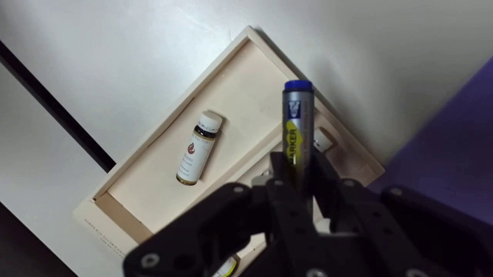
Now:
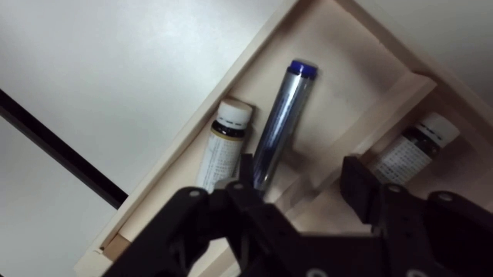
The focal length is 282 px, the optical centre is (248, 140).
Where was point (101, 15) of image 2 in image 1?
[113, 39]
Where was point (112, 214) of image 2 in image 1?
[102, 176]
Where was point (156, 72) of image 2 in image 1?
[146, 81]
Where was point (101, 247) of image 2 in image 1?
[93, 198]
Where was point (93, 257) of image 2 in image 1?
[87, 205]
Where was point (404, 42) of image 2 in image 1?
hidden
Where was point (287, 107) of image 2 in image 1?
moved
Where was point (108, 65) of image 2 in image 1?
[113, 72]
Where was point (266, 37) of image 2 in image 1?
[215, 70]
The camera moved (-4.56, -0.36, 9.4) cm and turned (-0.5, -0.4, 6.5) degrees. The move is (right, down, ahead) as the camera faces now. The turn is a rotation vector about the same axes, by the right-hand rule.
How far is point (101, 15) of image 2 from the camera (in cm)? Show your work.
In image 1: (113, 39)
Lens distortion: small
Without the rotation = (113, 39) rotated by (0.5, 0.4, -6.5) degrees = (104, 52)
Parallax in y = 52 - 15 = 37 px
Pixels from centre = 52 - 140 = -88 px
Depth = (focal length * move down - pixels from centre * move ahead) / parallax = (282 * (-0.36) - (-88) * 9.4) / 37 = (-101.52 - (-827.2)) / 37 = 725.68 / 37 = 19.6 cm
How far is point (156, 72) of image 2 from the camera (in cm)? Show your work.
In image 1: (146, 81)
Lens distortion: small
Without the rotation = (146, 81) rotated by (0.5, 0.4, -6.5) degrees = (142, 90)
Parallax in y = 90 - 72 = 18 px
Pixels from centre = 90 - 140 = -50 px
Depth = (focal length * move down - pixels from centre * move ahead) / parallax = (282 * (-0.36) - (-50) * 9.4) / 18 = (-101.52 - (-470)) / 18 = 368.48 / 18 = 20.5 cm
